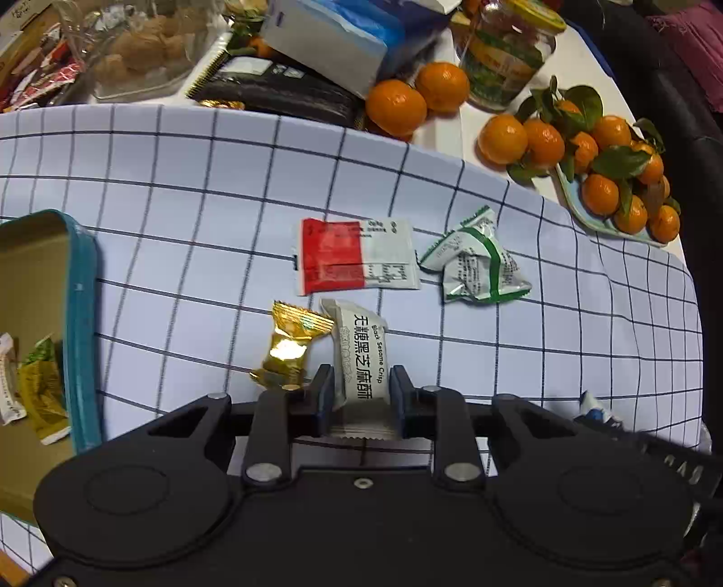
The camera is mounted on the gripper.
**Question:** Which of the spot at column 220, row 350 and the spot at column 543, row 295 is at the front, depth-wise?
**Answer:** the spot at column 220, row 350

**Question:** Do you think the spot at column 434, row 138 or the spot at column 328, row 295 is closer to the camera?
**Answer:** the spot at column 328, row 295

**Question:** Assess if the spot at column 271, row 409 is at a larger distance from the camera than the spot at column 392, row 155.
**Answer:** no

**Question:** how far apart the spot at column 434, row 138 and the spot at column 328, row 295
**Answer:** 142 millimeters

